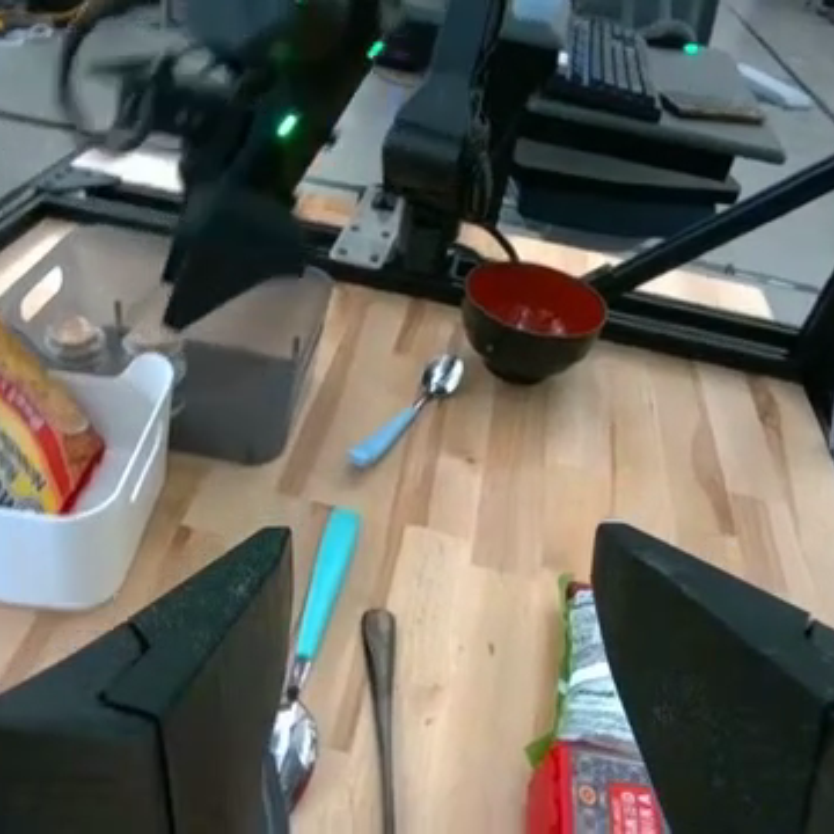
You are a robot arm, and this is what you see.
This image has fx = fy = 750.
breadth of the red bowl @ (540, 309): 11.0 cm.
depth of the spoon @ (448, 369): 59.6 cm.
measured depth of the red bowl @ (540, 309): 63.1 cm.
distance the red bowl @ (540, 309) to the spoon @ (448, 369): 10.3 cm.
